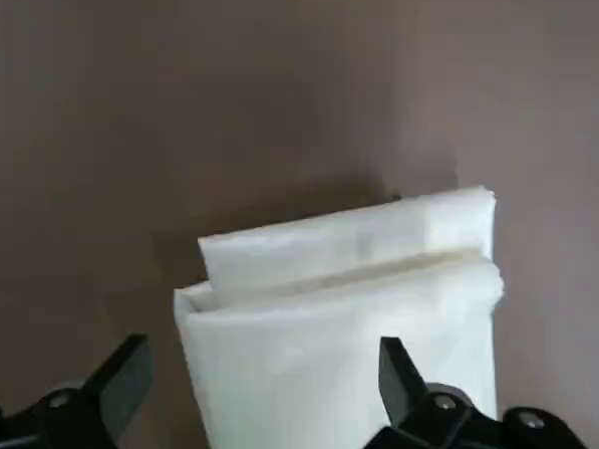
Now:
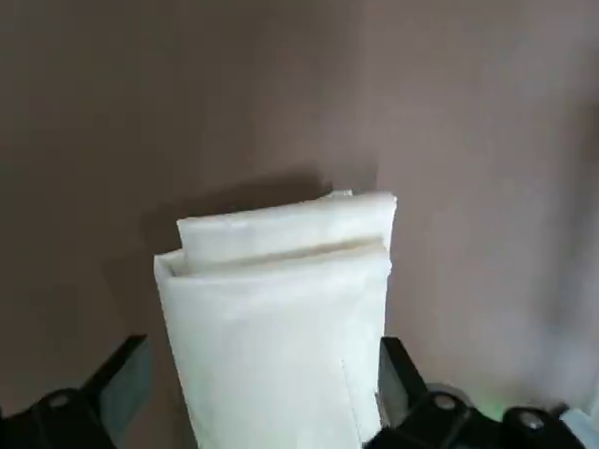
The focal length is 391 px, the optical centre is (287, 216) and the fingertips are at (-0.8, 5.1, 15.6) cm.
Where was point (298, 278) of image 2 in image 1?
[369, 308]
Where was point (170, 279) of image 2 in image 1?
[193, 317]
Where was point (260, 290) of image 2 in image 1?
[316, 327]
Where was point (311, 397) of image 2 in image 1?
out of view
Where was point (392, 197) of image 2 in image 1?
[487, 192]
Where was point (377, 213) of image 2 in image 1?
[469, 214]
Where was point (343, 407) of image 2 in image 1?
out of view
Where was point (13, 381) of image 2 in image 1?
out of view
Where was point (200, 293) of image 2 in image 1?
[233, 333]
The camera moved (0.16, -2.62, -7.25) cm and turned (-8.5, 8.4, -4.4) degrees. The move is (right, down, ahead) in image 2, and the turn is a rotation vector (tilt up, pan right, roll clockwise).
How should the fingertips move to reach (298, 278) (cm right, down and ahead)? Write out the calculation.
In image 1: (369, 308)
Lens distortion: small
Without the rotation = (369, 308) rotated by (8.5, -8.4, 4.4) degrees = (304, 251)
Disparity in y = 251 - 278 = -27 px
Pixels from centre = 251 - 216 = 35 px
Depth = (focal length * move down - pixels from centre * move ahead) / disparity = (391 * (-2.62) - 35 * (-7.25)) / (-27) = (-1024.42 - (-253.75)) / (-27) = -770.67 / (-27) = 28.5 cm
Right of the camera = (x - centre x) * depth / focal length = (298 - 287) * 28.5 / 391 = 0.8 cm
Down from the camera = (y - centre y) * depth / focal length = (278 - 216) * 28.5 / 391 = 4.5 cm
Offset = (right, down, depth) - fingertips = (0.8, 4.5, 28.5) - (-0.8, 5.1, 15.6) = (1.6, -0.6, 12.9) cm
If I closed now, would that point be between the fingertips? no
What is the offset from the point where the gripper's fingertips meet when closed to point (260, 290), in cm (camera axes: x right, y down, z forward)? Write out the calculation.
In image 1: (316, 327)
Lens distortion: small
Without the rotation = (316, 327) rotated by (8.5, -8.4, 4.4) degrees = (252, 266)
Disparity in y = 266 - 290 = -24 px
Pixels from centre = 266 - 216 = 50 px
Depth = (focal length * move down - pixels from centre * move ahead) / disparity = (391 * (-2.62) - 50 * (-7.25)) / (-24) = (-1024.42 - (-362.5)) / (-24) = -661.92 / (-24) = 27.6 cm
Right of the camera = (x - centre x) * depth / focal length = (260 - 287) * 27.6 / 391 = -1.9 cm
Down from the camera = (y - centre y) * depth / focal length = (290 - 216) * 27.6 / 391 = 5.2 cm
Offset = (right, down, depth) - fingertips = (-1.9, 5.2, 27.6) - (-0.8, 5.1, 15.6) = (-1.1, 0.1, 12.0) cm
If I closed now, would that point be between the fingertips? no
